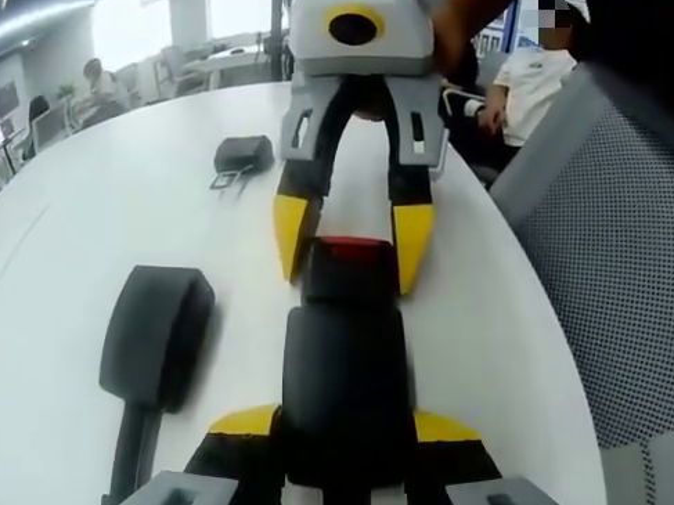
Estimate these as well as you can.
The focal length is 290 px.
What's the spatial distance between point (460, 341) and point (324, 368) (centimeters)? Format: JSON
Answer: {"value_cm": 8.4}
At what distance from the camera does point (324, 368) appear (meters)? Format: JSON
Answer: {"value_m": 0.101}
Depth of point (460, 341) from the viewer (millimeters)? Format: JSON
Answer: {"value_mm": 145}
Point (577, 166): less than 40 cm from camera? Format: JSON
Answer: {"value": true}
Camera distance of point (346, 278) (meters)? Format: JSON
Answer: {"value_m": 0.145}
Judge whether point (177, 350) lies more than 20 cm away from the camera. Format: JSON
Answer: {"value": false}
